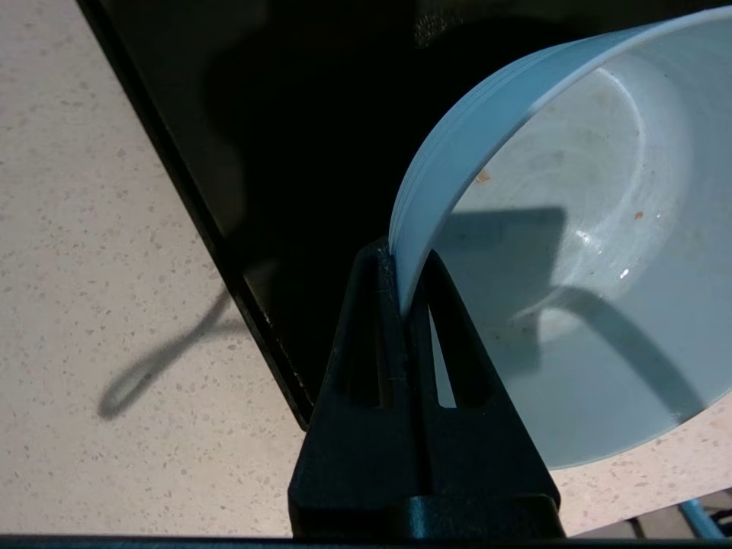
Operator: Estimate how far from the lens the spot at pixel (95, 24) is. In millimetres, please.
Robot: Maybe 238 mm.
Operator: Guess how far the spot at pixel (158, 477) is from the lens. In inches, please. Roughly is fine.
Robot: Roughly 12 in from the viewpoint.
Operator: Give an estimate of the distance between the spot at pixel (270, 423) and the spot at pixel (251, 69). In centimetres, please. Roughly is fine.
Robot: My estimate is 19 cm.
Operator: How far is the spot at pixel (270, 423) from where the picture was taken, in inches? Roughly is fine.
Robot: 11 in.
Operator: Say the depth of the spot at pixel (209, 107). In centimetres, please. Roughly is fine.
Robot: Approximately 25 cm.
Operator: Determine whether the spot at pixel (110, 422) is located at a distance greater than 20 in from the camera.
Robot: No.
